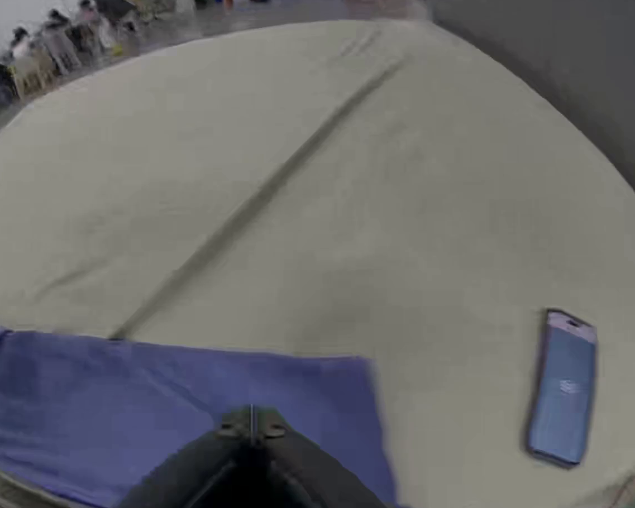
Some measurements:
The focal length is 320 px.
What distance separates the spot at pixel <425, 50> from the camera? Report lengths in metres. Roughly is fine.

0.82 m

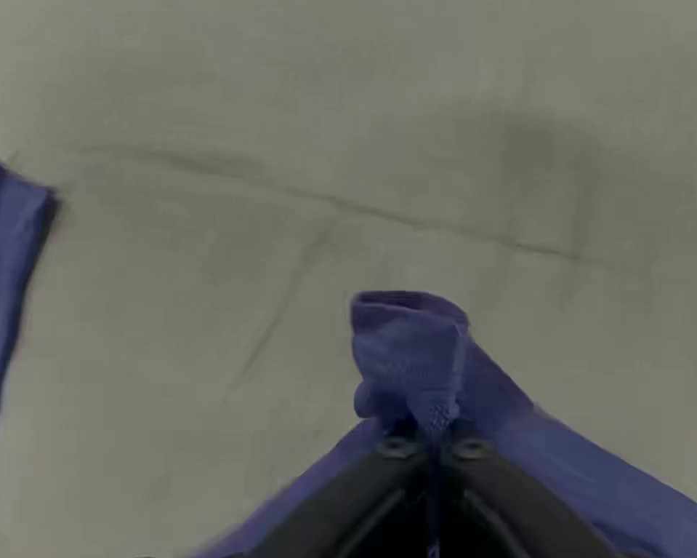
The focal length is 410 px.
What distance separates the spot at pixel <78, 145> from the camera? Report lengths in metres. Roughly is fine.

0.26 m

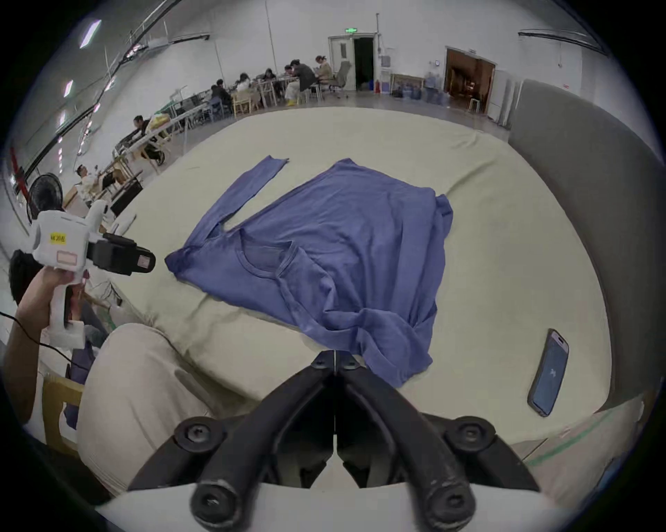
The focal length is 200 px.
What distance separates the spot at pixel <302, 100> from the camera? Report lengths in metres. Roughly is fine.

3.59 m

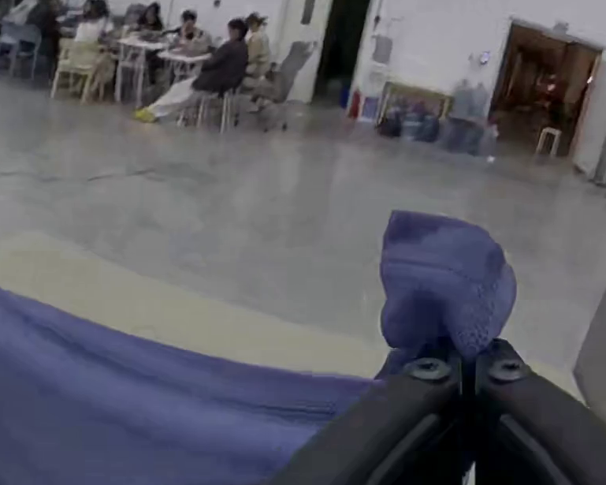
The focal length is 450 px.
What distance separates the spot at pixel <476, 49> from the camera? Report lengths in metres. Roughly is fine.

5.97 m

